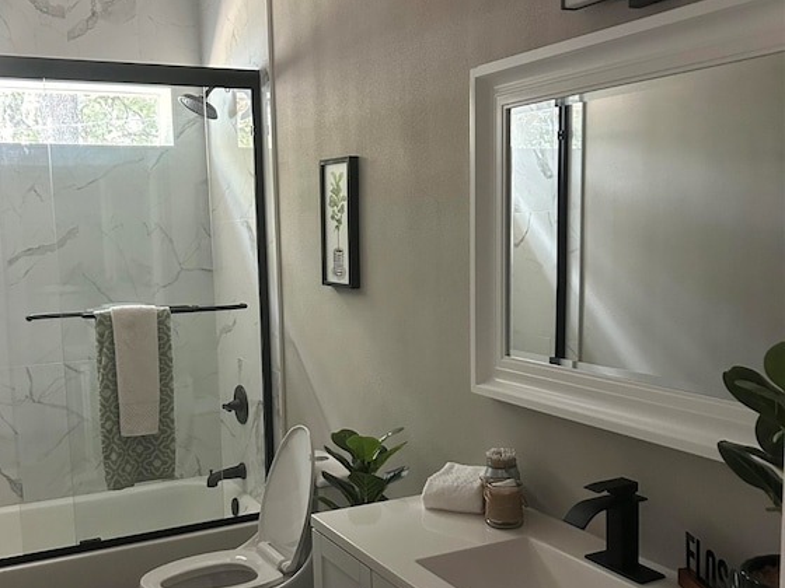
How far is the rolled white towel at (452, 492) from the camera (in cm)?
224.7
